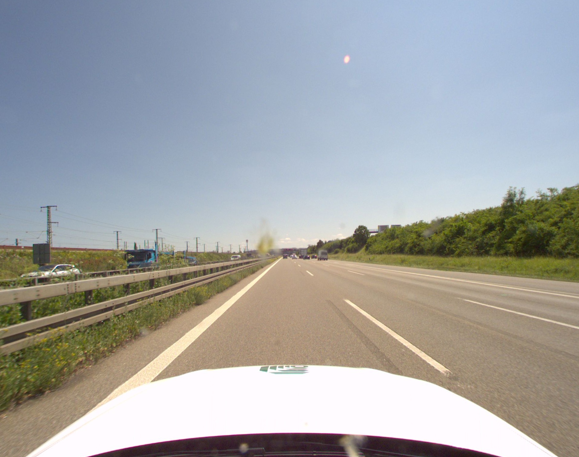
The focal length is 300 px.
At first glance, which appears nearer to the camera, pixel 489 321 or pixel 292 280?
pixel 489 321

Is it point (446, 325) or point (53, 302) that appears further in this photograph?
point (446, 325)

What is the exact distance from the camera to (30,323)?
3.53 metres

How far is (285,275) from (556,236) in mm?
21105

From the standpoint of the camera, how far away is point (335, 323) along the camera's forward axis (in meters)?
6.39

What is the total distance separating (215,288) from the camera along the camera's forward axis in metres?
12.2

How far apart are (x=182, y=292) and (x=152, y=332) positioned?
2496mm

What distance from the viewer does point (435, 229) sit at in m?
49.4

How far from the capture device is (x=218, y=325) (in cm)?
623

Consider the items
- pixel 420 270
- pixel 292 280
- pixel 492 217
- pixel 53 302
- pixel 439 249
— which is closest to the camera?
pixel 53 302

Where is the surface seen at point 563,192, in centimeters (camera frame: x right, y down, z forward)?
(2626, -329, 2987)

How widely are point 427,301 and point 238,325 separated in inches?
241

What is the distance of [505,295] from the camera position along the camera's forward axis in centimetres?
1046

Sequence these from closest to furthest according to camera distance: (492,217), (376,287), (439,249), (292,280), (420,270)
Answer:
(376,287) → (292,280) → (420,270) → (492,217) → (439,249)

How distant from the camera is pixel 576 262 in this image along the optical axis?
1933 cm

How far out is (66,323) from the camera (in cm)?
421

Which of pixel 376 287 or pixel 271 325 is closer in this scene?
pixel 271 325

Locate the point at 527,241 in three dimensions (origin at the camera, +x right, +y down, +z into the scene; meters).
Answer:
(20.97, 1.26, 27.00)

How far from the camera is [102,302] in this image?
5468 mm

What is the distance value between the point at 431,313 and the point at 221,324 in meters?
5.12

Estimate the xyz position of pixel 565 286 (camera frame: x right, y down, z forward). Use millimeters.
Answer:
(11881, 2488, 13104)

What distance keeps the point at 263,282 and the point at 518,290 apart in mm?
11656

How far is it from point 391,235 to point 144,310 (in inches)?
2452
